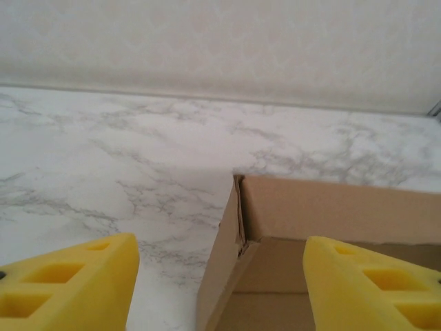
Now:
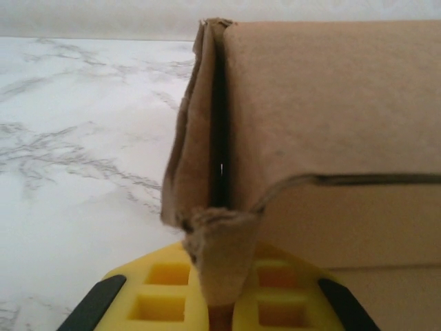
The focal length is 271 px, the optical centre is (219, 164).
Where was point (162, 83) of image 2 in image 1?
[97, 131]
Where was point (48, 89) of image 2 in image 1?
out of view
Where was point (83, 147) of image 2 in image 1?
[34, 190]
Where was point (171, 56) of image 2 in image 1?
[101, 107]
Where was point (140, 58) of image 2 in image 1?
[73, 108]
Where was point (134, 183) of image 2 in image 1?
[85, 215]
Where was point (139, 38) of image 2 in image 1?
[68, 88]
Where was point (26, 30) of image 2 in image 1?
out of view
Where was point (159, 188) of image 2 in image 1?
[106, 218]
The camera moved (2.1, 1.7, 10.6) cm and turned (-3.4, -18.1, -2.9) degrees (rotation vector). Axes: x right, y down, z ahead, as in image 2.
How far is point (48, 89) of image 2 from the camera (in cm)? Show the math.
In image 1: out of view, so can't triangulate
Depth ≈ 30.0 cm
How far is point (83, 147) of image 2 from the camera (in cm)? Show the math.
In image 1: (34, 190)
Lens distortion: small
With the camera's turn undone = (34, 190) rotated by (3.4, 18.1, 2.9) degrees = (140, 165)
Shift in x = 140 - 83 = 57 px
Pixels from centre = 140 - 219 = -79 px
Depth = (focal length × move right - pixels from centre × move ahead) / shift = (271 × 2.1 - (-79) × 10.6) / 57 = (569.1 - (-837.4)) / 57 = 1406.5 / 57 = 24.7 cm
